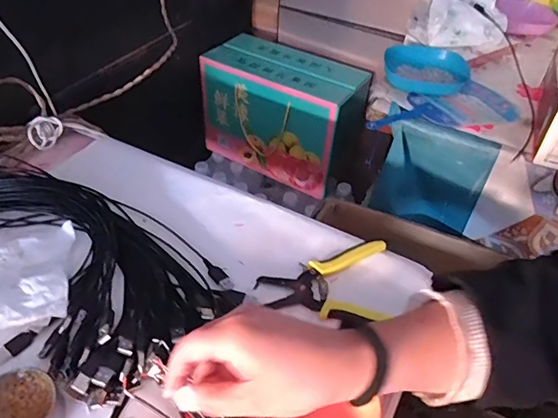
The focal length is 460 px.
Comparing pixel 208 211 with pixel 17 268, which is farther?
pixel 208 211

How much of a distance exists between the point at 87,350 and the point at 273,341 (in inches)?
7.83

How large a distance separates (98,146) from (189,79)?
40.4 cm

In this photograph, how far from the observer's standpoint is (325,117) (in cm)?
86.6

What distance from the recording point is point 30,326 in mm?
424

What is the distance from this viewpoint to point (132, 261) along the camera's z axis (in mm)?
484

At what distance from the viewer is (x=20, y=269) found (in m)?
0.483

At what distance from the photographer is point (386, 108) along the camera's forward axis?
0.706 metres

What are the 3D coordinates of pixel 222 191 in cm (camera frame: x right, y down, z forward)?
(-7.2, -2.3, 58.3)

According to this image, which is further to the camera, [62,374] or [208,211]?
[208,211]

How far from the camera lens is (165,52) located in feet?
2.422

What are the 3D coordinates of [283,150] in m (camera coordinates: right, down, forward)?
(0.010, -0.123, 0.975)

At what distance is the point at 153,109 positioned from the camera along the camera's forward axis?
1.052 m

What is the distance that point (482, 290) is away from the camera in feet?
1.076

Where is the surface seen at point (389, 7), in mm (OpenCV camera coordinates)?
(204, -372, 846)

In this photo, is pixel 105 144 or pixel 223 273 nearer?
pixel 223 273

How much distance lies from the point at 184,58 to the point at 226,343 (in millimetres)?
794

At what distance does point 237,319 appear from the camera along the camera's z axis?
299mm

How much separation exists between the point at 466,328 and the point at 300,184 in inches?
28.02

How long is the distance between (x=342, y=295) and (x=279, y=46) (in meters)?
0.687

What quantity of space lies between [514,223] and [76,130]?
0.662 metres

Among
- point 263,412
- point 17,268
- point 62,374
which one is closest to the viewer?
point 263,412

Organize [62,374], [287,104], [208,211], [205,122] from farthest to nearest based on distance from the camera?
[205,122] > [287,104] > [208,211] > [62,374]
